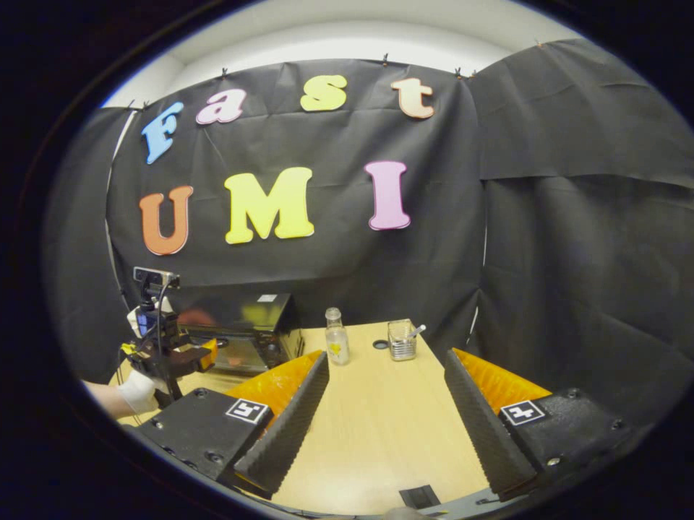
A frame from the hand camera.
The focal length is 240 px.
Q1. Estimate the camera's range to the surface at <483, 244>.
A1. 34.9 inches

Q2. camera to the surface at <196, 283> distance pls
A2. 32.3 inches

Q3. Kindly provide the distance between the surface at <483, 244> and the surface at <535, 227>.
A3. 11.6 inches

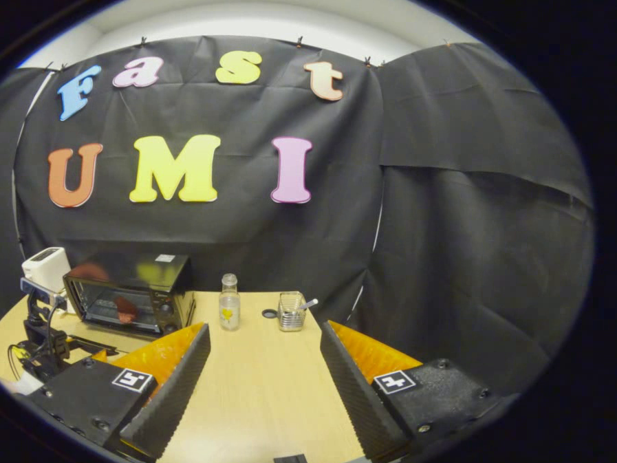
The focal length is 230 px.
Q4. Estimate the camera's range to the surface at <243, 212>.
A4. 31.9 inches

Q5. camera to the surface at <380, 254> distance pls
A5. 38.9 inches

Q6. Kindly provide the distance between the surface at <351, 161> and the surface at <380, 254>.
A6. 19.1 inches

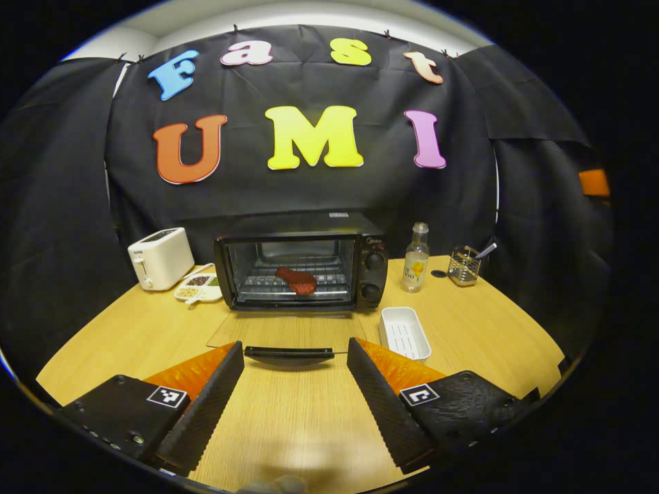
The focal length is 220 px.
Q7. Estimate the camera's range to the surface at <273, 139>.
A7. 26.8 inches

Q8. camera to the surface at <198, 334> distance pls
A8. 13.9 inches

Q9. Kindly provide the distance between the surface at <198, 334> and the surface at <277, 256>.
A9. 13.6 inches

